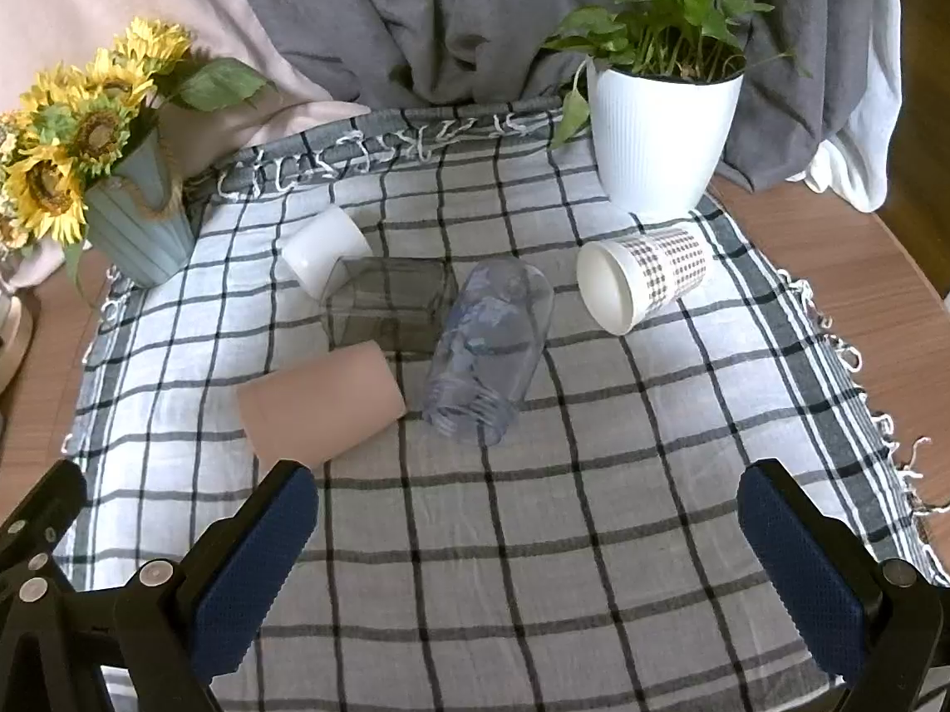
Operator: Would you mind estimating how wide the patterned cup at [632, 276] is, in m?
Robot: Approx. 0.059 m.
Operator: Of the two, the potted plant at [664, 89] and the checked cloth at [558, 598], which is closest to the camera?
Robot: The checked cloth.
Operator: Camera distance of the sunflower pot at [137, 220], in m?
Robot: Approx. 0.405 m.
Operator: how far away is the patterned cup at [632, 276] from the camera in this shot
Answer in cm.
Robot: Approx. 35.4 cm.
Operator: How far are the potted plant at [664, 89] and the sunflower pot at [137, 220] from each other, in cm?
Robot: Approx. 51.1 cm.
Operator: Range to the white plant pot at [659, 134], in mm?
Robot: Approx. 398 mm.
